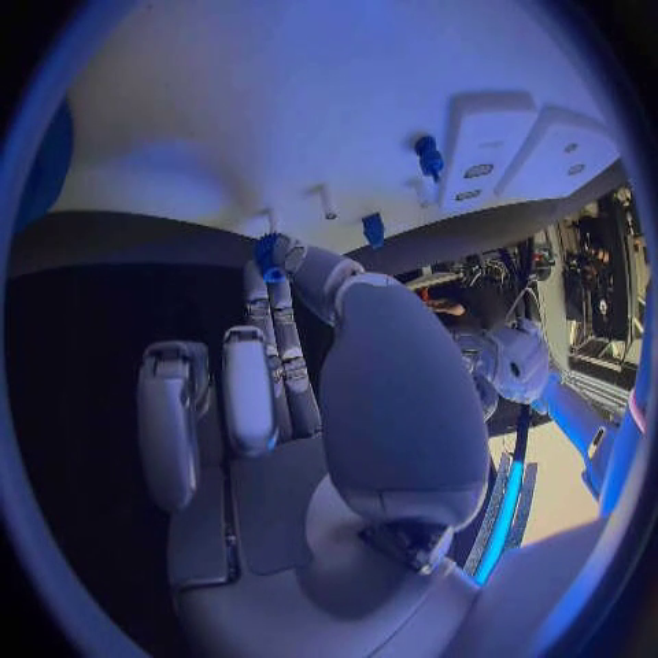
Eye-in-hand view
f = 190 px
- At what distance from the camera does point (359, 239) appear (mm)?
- 219 millimeters
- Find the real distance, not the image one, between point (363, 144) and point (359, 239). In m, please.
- 0.142 meters
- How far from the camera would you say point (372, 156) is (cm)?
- 9.0 centimeters
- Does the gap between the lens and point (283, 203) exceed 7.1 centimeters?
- Yes
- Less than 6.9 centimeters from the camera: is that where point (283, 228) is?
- No
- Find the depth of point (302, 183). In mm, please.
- 103 millimeters
